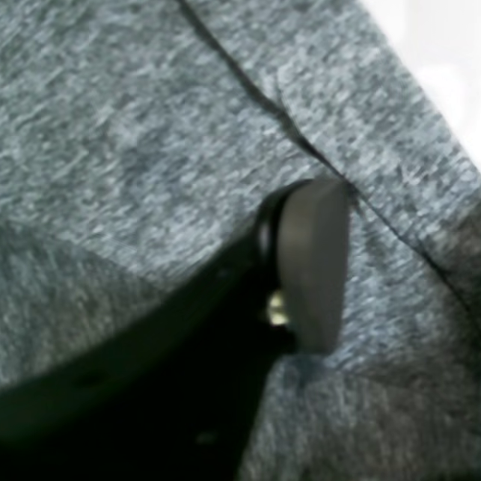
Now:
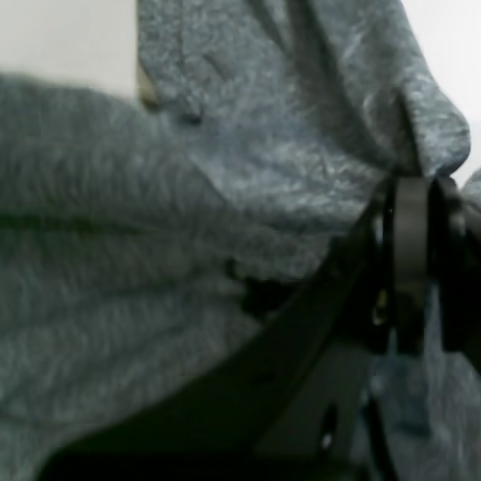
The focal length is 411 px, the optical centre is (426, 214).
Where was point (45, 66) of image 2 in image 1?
out of view
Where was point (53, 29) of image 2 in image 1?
out of view
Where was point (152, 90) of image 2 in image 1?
out of view
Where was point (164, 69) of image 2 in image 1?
out of view
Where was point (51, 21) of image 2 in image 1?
out of view
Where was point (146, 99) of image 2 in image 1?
out of view
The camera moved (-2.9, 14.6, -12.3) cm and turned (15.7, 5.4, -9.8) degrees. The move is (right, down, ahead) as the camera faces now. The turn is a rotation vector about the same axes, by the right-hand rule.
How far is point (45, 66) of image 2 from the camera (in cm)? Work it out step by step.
In image 1: out of view, so can't triangulate
Depth ~ 20.1 cm
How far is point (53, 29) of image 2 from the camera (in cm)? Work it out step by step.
In image 1: out of view, so can't triangulate
Depth ~ 20.3 cm
